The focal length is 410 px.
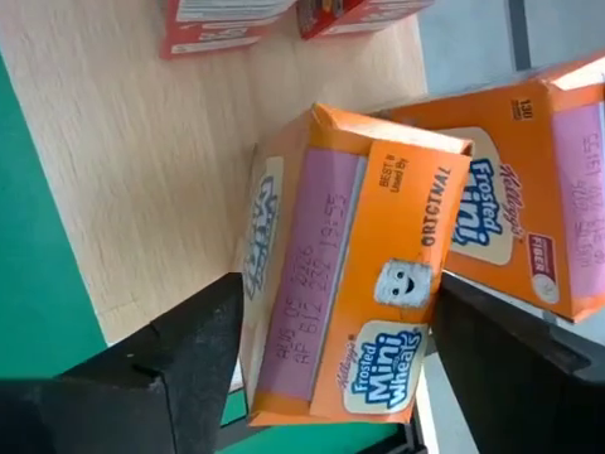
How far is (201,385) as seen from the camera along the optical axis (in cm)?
7.4

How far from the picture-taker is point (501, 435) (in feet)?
0.245

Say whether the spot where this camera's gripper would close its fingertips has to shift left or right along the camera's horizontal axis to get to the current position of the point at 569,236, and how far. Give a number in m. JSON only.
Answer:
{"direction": "right", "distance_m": 0.063}

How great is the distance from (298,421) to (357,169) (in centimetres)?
5.9

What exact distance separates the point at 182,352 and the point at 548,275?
11.2 centimetres

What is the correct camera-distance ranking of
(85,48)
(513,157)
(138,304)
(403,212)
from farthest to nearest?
(138,304) → (85,48) → (513,157) → (403,212)

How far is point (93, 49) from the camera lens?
17.3 centimetres

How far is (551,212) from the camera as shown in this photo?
0.115 m

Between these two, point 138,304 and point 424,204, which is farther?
point 138,304

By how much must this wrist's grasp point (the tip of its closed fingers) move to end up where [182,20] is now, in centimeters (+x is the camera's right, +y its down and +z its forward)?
(-4.9, -8.2, 1.7)

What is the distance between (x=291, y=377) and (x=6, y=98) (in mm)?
306

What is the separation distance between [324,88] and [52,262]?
0.817 ft

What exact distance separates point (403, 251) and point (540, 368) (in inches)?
1.41

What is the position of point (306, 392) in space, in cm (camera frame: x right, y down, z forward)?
(0.1, 3.9, 9.6)

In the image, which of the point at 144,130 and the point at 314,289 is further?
the point at 144,130

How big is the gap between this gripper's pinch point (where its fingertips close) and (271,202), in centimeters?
3.4

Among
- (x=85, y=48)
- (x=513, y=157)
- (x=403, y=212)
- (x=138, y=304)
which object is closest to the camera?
(x=403, y=212)

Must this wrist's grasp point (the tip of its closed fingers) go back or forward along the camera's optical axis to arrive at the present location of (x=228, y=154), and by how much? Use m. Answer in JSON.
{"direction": "forward", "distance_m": 0.089}

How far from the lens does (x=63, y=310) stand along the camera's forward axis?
32.2 cm

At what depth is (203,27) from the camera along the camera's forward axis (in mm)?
137

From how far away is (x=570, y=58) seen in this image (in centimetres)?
152.1

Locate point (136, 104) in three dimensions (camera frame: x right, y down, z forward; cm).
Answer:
(-7.4, -5.5, 18.2)

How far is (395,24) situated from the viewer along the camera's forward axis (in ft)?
0.706

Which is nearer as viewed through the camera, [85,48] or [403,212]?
[403,212]

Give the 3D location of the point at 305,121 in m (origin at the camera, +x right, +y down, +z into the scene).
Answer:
(0.001, -0.024, 0.093)

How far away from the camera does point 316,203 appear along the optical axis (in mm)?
88

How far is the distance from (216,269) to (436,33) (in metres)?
1.375
